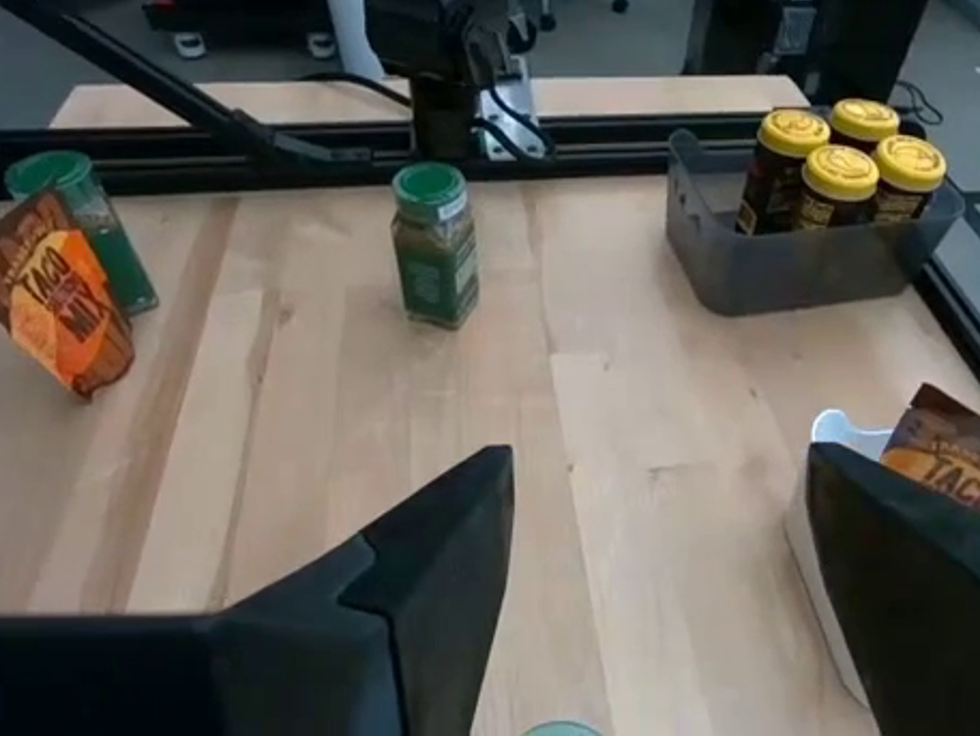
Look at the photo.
- is the taco packet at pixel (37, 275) less than 10cm across
A: No
B: Yes
- B: Yes
- Left or right: in which direction does the taco packet need to move to be horizontally centred, with the camera kept still?
A: left
B: right
- B: right
